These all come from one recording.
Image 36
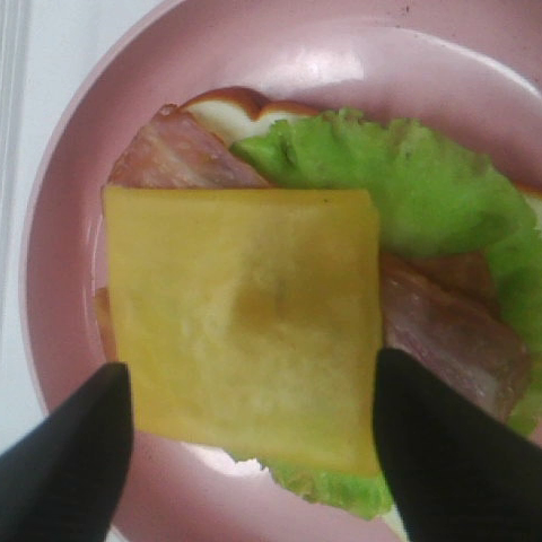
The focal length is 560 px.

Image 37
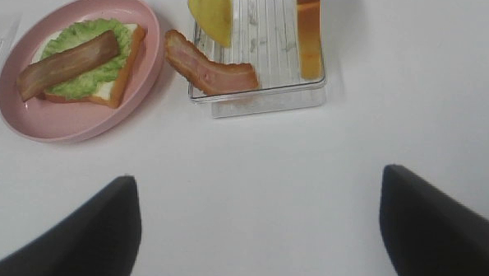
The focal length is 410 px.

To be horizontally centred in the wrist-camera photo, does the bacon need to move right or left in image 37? right
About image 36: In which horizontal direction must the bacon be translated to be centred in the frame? right
